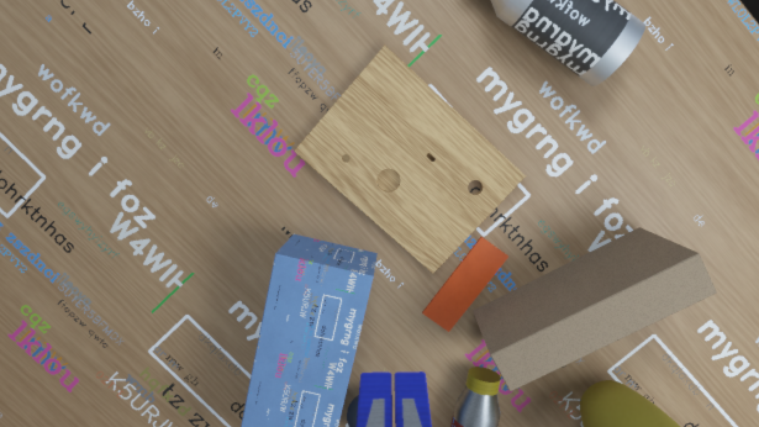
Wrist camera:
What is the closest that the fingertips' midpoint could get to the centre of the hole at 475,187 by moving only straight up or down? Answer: Approximately 7.4 cm
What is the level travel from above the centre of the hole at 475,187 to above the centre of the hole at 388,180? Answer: Approximately 7.7 cm
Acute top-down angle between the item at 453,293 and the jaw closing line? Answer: Approximately 53°
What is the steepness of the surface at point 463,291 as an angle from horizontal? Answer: Approximately 0°
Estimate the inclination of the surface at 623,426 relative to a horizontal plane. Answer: Approximately 88°
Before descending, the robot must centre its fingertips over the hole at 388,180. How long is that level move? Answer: Approximately 3.3 cm
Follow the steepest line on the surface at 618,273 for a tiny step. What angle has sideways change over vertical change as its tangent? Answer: Approximately 0°
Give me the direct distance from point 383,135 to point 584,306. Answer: Approximately 21.7 cm
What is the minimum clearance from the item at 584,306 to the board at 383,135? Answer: Approximately 5.4 cm
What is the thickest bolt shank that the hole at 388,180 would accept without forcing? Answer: Approximately 2.1 cm
